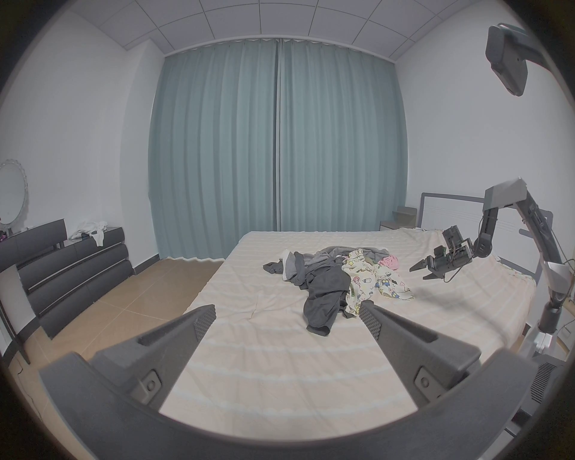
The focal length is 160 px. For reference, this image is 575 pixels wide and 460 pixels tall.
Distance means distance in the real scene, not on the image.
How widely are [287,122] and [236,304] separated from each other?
5.654 ft

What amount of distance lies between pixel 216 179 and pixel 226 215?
0.413m

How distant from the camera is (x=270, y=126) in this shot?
1.455 metres

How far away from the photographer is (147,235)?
1.504 metres

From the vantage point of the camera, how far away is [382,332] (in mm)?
67

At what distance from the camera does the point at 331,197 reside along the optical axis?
167.0 centimetres

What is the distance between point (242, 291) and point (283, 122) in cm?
164.9

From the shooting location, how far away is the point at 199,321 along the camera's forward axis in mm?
74

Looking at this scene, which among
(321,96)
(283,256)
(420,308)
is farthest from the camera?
(321,96)

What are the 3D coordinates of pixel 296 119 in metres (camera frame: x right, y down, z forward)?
(0.113, -1.198, 1.459)

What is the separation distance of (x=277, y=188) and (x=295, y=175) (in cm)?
23.5

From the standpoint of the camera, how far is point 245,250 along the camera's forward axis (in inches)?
39.57

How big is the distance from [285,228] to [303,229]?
199 mm

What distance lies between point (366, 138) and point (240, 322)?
2.080 metres

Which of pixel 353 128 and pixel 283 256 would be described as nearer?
pixel 283 256

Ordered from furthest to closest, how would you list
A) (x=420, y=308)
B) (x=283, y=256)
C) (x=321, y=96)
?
(x=321, y=96)
(x=283, y=256)
(x=420, y=308)

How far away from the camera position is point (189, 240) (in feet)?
5.607

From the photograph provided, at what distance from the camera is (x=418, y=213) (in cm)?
153.3

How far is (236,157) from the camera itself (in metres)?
1.515

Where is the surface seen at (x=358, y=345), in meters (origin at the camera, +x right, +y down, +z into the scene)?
(0.185, 0.295, 0.318)

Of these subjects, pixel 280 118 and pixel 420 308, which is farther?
pixel 280 118

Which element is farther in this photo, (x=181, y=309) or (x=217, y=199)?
(x=217, y=199)

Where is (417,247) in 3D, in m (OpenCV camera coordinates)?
(1.010, 0.135, 0.977)
